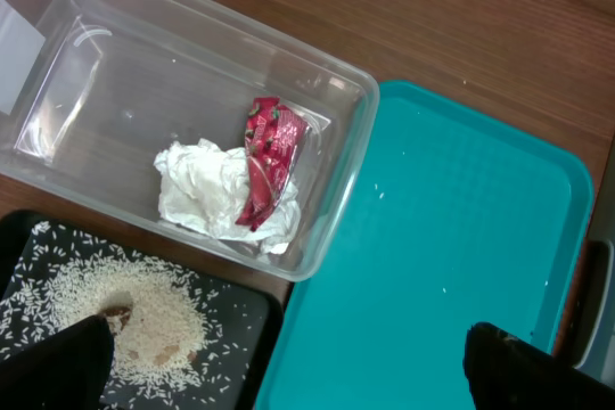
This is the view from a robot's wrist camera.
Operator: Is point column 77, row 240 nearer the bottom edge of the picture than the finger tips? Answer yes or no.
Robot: no
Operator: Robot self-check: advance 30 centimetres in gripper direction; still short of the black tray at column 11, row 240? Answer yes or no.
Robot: no
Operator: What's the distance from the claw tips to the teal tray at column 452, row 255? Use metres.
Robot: 0.373 metres
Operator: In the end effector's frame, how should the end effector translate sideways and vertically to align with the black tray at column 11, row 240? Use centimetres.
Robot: left by 26.7 centimetres / down by 11.3 centimetres
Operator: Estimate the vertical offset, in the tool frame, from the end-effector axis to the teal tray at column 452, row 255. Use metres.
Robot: down by 0.162 metres
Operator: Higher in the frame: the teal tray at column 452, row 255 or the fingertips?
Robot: the teal tray at column 452, row 255
